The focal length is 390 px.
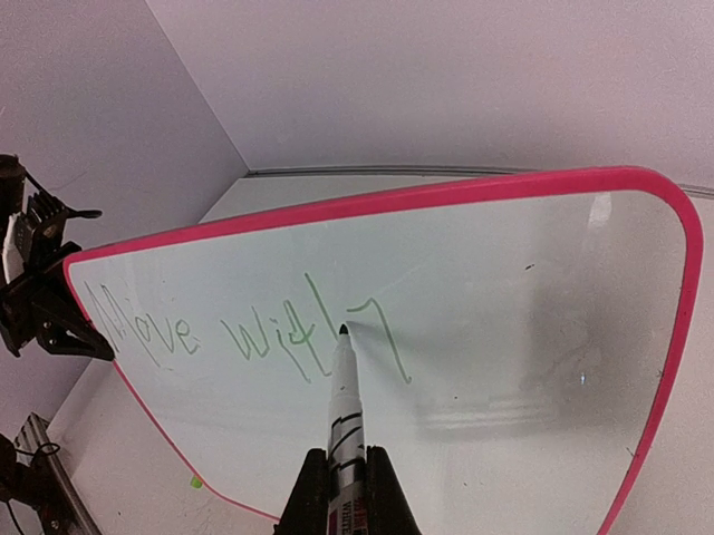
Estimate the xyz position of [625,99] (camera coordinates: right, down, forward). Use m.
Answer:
(0.364, -0.222, 0.383)

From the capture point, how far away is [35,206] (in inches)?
7.72

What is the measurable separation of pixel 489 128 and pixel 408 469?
562 millimetres

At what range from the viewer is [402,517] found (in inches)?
2.56

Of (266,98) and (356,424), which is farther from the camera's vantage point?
(266,98)

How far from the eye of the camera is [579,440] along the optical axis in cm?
12.4

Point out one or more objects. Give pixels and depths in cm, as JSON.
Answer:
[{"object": "marker", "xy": [345, 412], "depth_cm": 10.2}]

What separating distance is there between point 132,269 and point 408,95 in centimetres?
50.8

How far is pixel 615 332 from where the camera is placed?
100 mm

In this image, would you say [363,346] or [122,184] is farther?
[122,184]

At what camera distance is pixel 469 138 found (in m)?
0.57

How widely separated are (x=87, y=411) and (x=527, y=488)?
673 mm

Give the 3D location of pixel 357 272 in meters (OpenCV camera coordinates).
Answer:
(0.003, 0.001, 0.127)

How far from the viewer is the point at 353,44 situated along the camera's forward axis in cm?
52.6

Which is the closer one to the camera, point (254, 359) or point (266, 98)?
point (254, 359)

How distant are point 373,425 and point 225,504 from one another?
0.967 ft

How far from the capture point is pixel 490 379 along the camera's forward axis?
0.418ft

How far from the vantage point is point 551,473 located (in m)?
0.14
